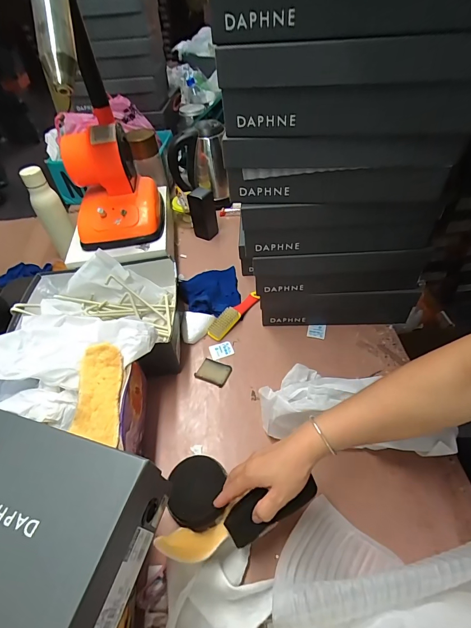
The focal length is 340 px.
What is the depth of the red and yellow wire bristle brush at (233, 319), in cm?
74.2
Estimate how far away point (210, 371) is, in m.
0.656
